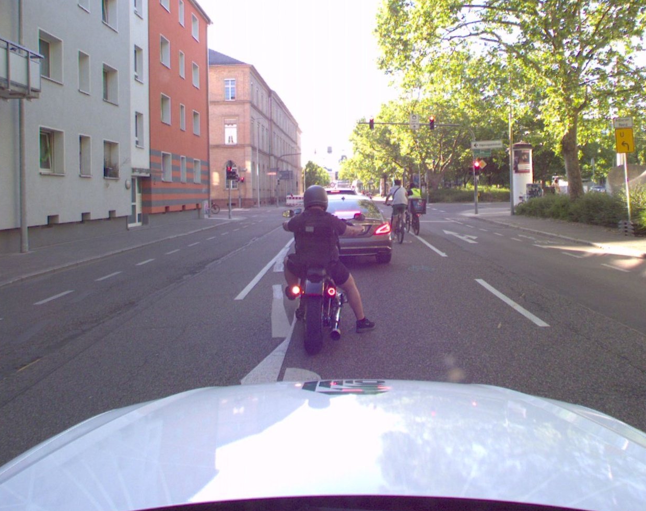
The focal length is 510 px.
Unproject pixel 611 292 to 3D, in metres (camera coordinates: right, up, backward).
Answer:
(4.20, -0.52, -7.39)

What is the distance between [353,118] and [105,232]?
195 feet

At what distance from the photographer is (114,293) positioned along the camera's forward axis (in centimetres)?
837

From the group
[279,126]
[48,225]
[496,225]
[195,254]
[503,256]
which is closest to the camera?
[503,256]

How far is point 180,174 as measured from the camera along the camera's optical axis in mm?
26232

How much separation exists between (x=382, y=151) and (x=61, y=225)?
192ft

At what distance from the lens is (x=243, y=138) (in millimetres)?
47828

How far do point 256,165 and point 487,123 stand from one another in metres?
23.5

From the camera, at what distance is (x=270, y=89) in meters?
57.6

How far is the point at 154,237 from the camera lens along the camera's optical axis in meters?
17.8

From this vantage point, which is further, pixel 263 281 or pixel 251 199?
pixel 251 199

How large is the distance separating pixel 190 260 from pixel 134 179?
10980mm

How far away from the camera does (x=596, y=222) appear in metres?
17.7

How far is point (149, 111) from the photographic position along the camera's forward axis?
71.9ft

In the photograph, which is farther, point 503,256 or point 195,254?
point 195,254

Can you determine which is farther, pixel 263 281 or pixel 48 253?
pixel 48 253

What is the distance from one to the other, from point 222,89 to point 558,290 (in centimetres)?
4496

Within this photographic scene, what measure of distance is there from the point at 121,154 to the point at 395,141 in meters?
44.3

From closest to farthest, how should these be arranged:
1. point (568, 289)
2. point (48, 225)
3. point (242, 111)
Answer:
point (568, 289), point (48, 225), point (242, 111)

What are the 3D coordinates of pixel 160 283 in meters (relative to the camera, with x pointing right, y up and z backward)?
(-2.83, -0.44, -9.06)

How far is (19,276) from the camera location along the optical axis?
1011 cm

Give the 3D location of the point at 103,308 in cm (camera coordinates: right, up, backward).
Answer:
(-305, -70, -734)

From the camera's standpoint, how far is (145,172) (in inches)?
848
